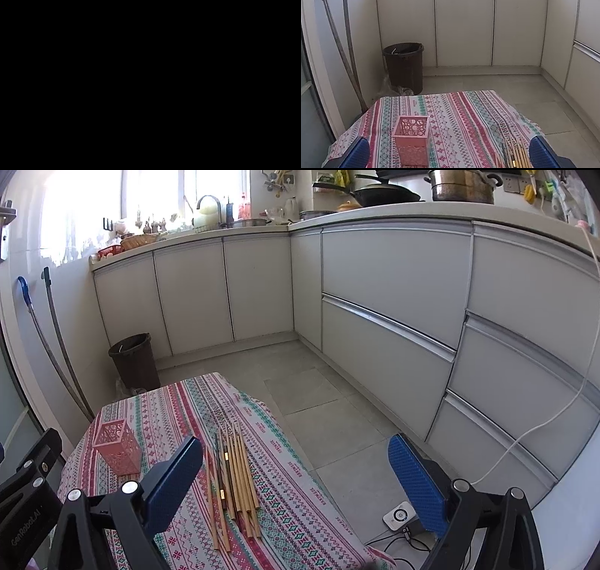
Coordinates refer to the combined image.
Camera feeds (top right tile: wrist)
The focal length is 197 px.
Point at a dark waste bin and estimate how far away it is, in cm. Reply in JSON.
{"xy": [403, 67], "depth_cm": 111.7}
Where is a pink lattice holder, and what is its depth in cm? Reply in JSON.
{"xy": [411, 144], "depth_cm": 40.3}
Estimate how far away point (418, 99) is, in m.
0.699
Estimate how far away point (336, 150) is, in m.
0.459
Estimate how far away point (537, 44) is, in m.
1.349
